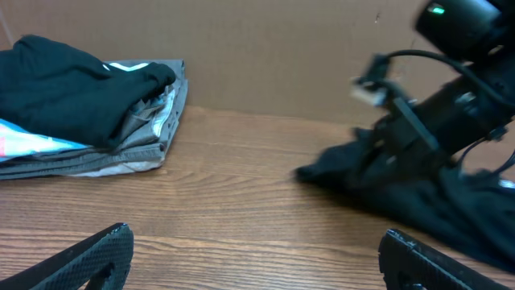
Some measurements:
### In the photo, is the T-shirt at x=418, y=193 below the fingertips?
No.

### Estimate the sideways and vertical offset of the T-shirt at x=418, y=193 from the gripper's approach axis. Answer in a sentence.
The gripper should go 22.7 cm to the right and 15.0 cm down.

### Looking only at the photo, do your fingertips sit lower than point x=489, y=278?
No.

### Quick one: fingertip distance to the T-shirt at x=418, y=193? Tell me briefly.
About 35.6 cm straight-line.

